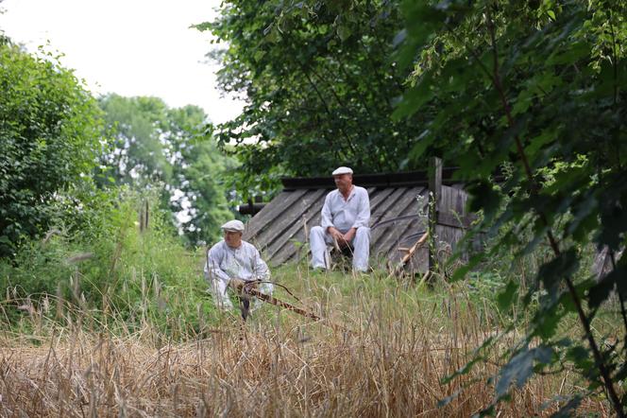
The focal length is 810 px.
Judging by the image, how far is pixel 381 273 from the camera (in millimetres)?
4734

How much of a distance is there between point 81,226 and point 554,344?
28.5 ft

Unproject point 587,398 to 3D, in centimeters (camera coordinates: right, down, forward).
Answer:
(125, 86, 368)

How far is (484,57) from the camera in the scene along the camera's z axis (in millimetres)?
1826

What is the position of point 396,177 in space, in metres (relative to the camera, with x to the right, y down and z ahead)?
(1.15, -0.44, 11.33)

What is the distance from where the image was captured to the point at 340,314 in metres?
3.96

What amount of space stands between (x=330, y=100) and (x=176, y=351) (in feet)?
39.7

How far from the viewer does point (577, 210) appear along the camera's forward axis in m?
1.69

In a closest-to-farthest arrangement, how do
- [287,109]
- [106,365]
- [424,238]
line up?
[106,365]
[424,238]
[287,109]

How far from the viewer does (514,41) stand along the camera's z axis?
104 inches

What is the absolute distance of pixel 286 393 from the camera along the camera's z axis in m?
3.25

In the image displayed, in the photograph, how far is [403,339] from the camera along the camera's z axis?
3.58 metres

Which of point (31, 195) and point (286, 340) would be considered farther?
point (31, 195)

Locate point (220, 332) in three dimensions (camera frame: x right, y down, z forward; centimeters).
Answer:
(-37, 49, 323)

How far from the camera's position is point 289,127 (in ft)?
50.4

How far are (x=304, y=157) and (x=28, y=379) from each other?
11765mm

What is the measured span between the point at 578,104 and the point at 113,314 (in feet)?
8.94

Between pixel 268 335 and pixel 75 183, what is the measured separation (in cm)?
717

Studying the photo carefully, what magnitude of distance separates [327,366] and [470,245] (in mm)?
1574

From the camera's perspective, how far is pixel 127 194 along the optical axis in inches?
437

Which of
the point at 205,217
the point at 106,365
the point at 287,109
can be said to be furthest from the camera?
the point at 205,217

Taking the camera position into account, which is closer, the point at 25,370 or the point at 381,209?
the point at 25,370

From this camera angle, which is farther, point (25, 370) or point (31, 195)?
point (31, 195)
